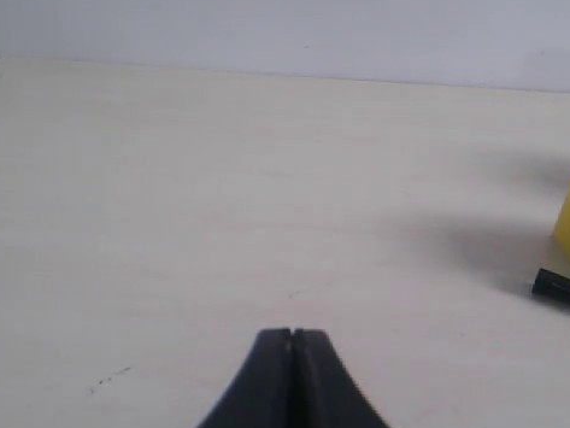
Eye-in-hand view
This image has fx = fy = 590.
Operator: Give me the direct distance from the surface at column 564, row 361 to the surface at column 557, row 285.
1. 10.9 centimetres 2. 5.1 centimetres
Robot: 2.
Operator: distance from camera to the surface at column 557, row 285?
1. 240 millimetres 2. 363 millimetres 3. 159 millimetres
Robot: 2.
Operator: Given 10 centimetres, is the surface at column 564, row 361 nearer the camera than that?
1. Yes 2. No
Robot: 2.
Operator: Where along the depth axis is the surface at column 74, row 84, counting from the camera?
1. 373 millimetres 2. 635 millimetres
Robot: 2.
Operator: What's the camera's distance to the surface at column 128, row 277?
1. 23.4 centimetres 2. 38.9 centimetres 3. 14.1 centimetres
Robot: 2.
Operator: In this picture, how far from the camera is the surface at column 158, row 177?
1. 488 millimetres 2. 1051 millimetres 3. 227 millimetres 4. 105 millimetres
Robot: 1.
